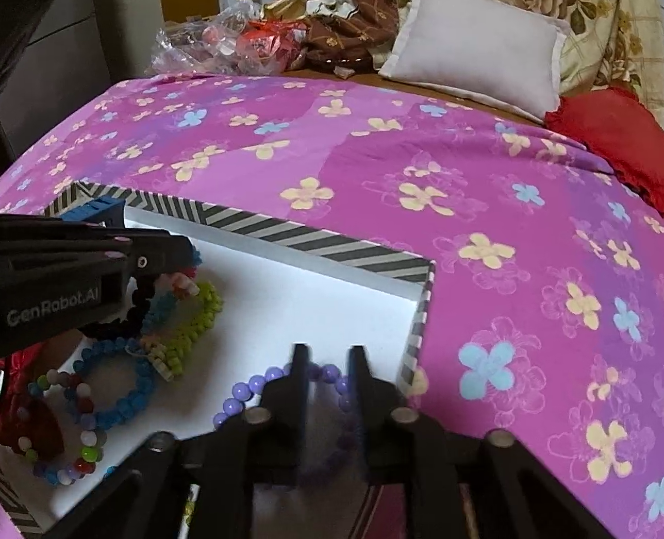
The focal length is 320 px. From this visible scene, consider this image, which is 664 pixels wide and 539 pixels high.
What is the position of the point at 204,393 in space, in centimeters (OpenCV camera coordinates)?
(-6.5, 6.3, 14.3)

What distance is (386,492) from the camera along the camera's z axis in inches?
4.49

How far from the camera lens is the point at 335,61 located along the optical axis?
608 millimetres

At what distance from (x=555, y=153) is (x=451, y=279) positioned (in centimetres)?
26.1

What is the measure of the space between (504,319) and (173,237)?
191 mm

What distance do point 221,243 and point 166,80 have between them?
64.3 cm

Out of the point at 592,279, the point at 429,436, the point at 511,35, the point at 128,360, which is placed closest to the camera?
the point at 429,436

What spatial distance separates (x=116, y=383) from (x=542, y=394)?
9.53 inches

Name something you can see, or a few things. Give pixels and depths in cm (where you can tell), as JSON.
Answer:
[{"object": "blue bead ring", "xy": [127, 400]}, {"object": "green bead bracelet", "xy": [198, 323]}, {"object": "shallow box", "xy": [286, 235], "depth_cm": 17.9}, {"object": "multicoloured bead string", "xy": [76, 451]}, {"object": "purple bead bracelet", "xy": [274, 373]}, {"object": "pink flowered cover", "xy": [493, 208], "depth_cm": 24.3}]

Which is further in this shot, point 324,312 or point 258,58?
point 258,58

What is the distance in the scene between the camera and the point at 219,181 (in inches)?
10.26

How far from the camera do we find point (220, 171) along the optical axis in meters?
0.267

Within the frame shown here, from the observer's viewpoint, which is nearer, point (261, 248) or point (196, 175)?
point (261, 248)

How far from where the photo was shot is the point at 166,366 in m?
0.143

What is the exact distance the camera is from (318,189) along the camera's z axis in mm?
257

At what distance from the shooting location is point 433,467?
0.057 metres

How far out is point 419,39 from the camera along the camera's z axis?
1.817 ft

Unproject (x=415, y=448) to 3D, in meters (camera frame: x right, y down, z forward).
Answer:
(0.020, 0.041, 0.063)
